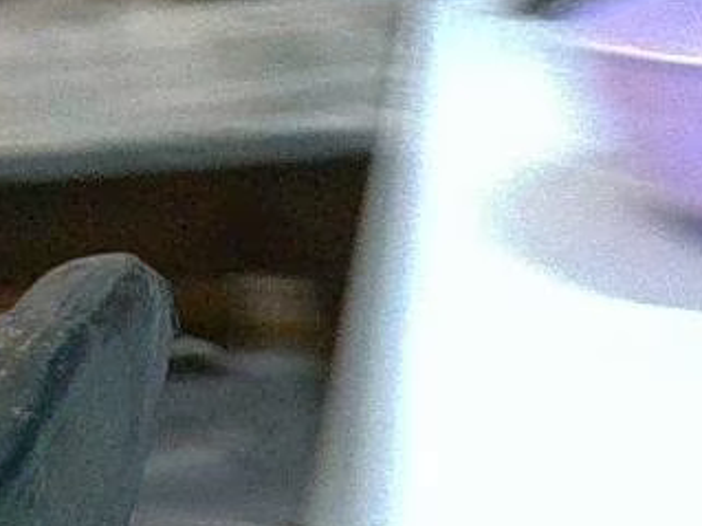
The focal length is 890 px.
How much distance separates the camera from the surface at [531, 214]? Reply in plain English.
Somewhere near 30.6 cm.
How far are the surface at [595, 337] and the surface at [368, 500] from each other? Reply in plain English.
My estimate is 8.1 cm.
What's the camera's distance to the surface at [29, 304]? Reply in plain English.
Around 8.4 cm.
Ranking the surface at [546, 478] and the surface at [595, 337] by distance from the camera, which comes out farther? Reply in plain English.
The surface at [595, 337].
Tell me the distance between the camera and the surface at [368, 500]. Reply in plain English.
About 18.3 cm from the camera.
